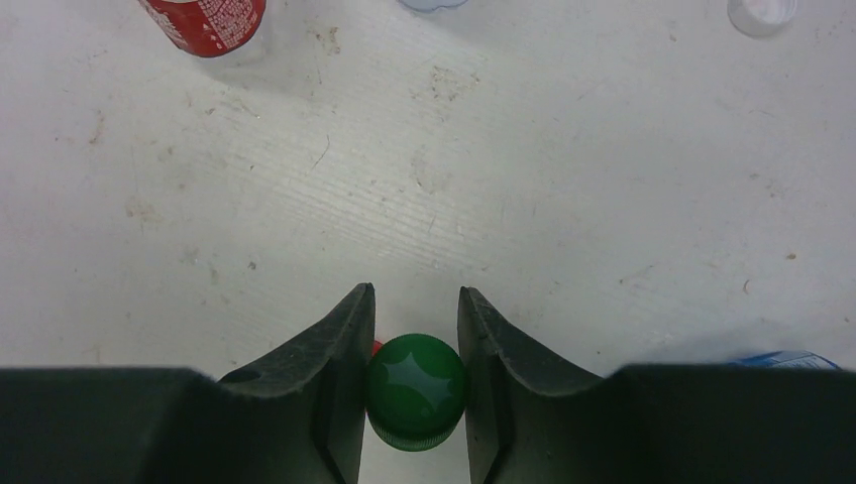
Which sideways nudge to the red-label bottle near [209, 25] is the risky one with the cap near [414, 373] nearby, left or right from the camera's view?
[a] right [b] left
a
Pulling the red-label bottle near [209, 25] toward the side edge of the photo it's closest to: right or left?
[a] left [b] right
a
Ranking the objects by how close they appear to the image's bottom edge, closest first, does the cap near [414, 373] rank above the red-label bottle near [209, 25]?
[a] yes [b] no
a
